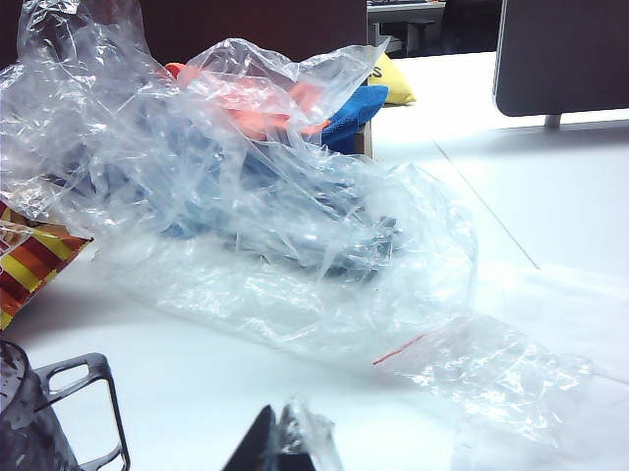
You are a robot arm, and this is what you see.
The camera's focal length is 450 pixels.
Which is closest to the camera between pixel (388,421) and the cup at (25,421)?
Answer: The cup at (25,421)
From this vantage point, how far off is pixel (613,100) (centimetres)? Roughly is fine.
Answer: Approx. 66 cm
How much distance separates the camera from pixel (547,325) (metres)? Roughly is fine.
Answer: Approx. 0.33 m
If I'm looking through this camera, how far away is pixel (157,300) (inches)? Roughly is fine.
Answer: Approx. 15 in
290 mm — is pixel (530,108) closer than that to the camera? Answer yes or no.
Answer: No
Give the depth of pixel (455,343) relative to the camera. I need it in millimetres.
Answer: Approx. 309 mm
